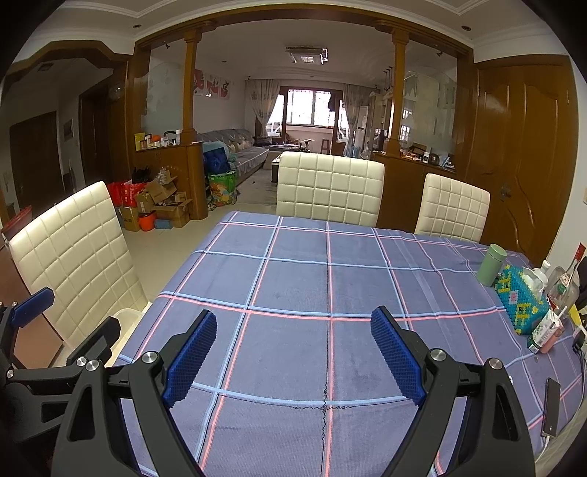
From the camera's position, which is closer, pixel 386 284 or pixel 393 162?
pixel 386 284

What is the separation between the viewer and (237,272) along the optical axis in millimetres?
484

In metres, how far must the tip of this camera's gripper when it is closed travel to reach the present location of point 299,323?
0.266

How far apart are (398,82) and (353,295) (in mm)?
2088

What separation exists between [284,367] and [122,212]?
266.3 cm

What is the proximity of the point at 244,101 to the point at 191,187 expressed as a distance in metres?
4.067

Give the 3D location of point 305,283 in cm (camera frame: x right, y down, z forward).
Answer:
(2.6, 7.1, 47.0)

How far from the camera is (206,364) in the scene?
11.45 inches

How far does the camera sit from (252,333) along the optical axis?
35.3cm

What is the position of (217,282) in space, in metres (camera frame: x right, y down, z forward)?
(-0.158, 0.069, 0.452)

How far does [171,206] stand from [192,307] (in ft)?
6.938

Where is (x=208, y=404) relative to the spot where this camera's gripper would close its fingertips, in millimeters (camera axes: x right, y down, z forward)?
(-115, 173, 108)

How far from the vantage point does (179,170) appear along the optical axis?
2091mm

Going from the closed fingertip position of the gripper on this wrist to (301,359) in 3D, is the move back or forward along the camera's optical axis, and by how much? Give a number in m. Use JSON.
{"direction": "forward", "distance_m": 0.188}

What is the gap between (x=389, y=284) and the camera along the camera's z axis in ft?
1.575

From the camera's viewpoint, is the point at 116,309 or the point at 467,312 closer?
the point at 467,312

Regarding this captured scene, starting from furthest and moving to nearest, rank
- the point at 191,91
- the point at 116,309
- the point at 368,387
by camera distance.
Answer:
the point at 191,91
the point at 116,309
the point at 368,387

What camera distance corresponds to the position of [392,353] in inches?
3.65

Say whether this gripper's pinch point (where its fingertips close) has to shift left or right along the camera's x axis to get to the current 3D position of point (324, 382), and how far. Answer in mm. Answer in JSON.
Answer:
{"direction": "right", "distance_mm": 44}

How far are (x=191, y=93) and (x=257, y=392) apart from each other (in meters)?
2.528

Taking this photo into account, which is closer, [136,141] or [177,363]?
[177,363]

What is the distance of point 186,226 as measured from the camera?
226.0 cm

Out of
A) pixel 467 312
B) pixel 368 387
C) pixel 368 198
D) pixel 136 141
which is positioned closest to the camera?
pixel 368 387

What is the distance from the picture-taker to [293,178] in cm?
80.0

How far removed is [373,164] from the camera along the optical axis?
0.747 m

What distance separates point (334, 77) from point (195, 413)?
235.54 inches

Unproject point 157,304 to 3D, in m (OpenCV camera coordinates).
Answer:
(-0.269, 0.108, 0.380)
